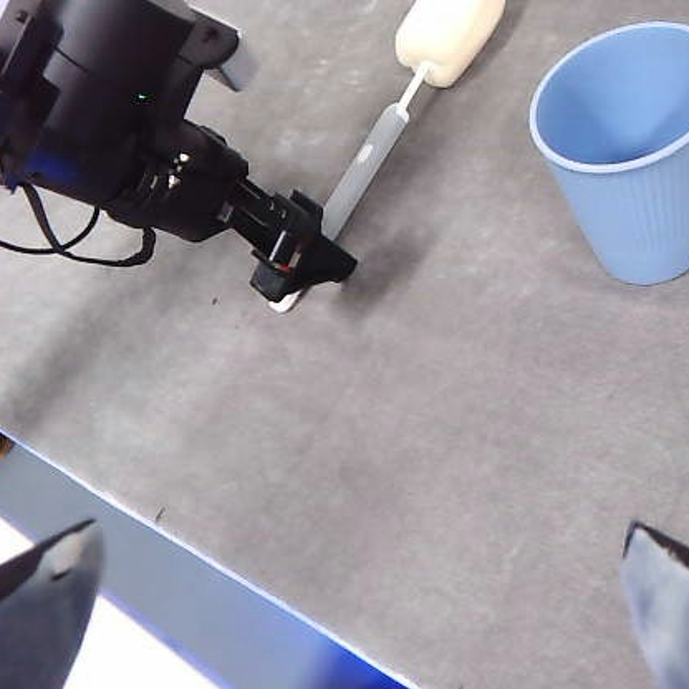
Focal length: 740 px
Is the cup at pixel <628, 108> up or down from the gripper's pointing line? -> You'd move up.
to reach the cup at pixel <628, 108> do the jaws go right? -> yes
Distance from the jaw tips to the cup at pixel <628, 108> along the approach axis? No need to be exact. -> 26 cm or so.
